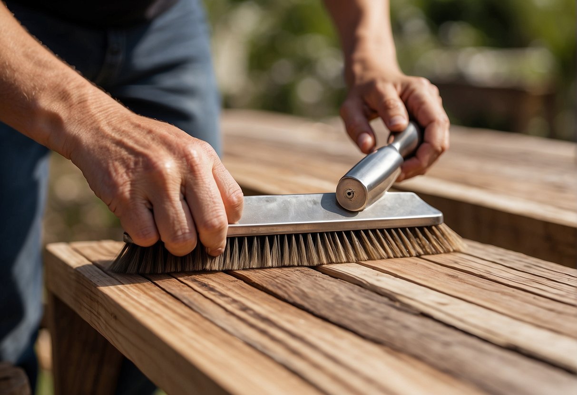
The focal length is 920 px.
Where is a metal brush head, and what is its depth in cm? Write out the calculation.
Location: (309, 235)
Endpoints: (116, 258), (457, 235)
Size in pixels = sqrt((457 - 116)^2 + (258 - 235)^2) = 342 px
True size ≈ 34.0 cm
Distance from the camera = focal length * true size / size in pixels = 920 * 34.0 / 342 = 91.5 cm
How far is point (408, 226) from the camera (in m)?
0.943
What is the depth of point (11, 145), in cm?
116.8
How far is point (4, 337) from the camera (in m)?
1.197
